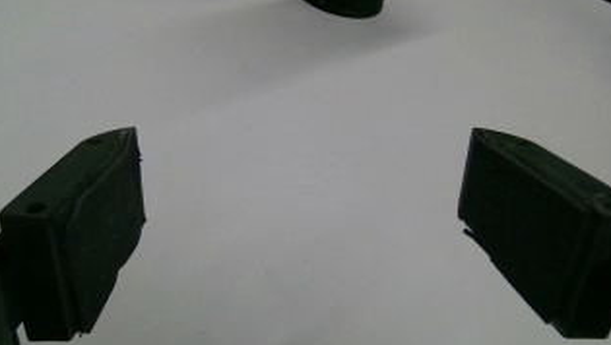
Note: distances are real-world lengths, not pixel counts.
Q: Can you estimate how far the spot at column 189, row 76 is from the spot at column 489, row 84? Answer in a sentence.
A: Measured in 3D, the distance from the spot at column 489, row 84 to the spot at column 189, row 76 is 23.2 cm.
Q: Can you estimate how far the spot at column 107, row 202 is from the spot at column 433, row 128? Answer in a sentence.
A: Measured in 3D, the distance from the spot at column 433, row 128 to the spot at column 107, row 202 is 23.4 cm.
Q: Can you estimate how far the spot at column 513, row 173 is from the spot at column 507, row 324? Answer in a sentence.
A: Measured in 3D, the distance from the spot at column 507, row 324 to the spot at column 513, row 173 is 12.9 cm.
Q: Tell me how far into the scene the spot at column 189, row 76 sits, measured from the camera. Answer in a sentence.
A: Along the camera's viewing axis, the spot at column 189, row 76 is 25.0 cm out.
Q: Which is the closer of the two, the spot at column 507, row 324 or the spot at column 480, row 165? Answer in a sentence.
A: When the spot at column 507, row 324 and the spot at column 480, row 165 are compared by distance to the camera, the closer is the spot at column 480, row 165.
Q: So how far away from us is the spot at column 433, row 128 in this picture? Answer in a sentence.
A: Seen from the camera, the spot at column 433, row 128 lies at a depth of 27.7 cm.
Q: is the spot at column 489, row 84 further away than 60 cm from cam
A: no
